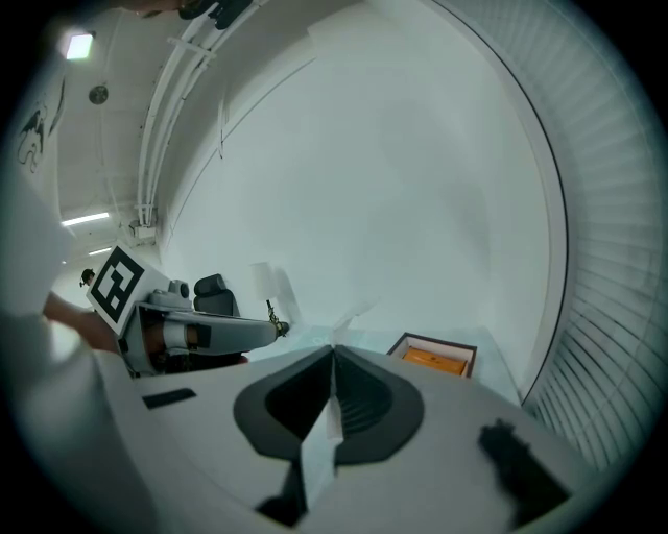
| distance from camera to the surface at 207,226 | 1.164 m |
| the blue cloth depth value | not in view |
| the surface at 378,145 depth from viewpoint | 0.471 m |
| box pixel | 434,358 |
